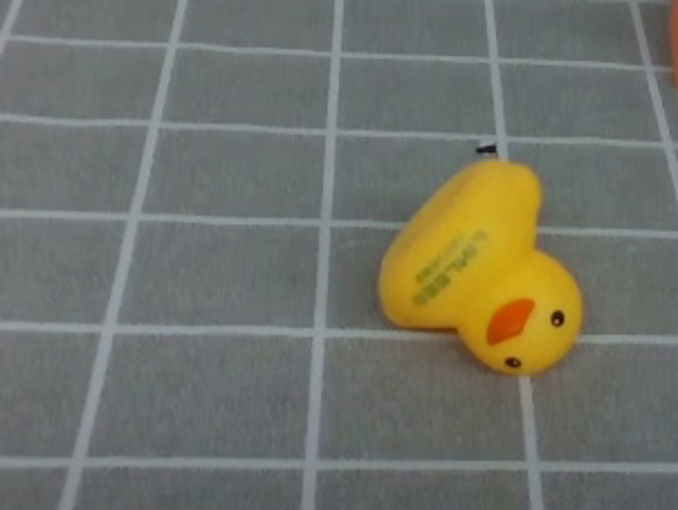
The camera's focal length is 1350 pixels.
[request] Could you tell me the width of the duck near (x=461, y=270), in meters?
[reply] 0.04
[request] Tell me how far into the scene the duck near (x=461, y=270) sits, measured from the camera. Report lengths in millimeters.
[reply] 304
